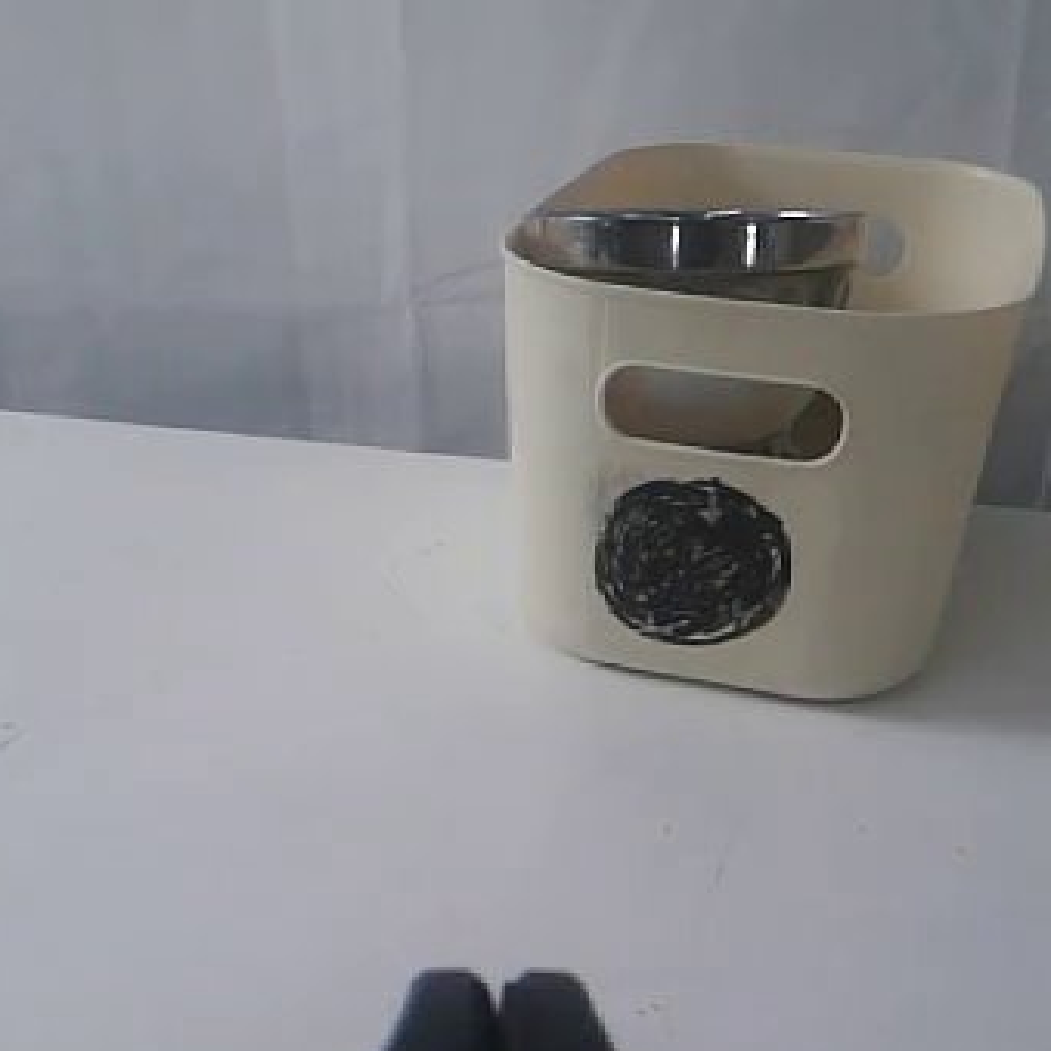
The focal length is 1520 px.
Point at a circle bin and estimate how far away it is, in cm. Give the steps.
Location: (773, 565)
Edges: (509, 399), (988, 439)
Apparent span = √((988 - 509)² + (439 - 399)²) = 481 px
True span ≈ 17.9 cm
Distance from the camera = focal length · true span / apparent span = 1520 · 17.9 / 481 = 56.6 cm
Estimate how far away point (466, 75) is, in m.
0.790
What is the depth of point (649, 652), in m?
0.599
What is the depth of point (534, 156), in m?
0.804
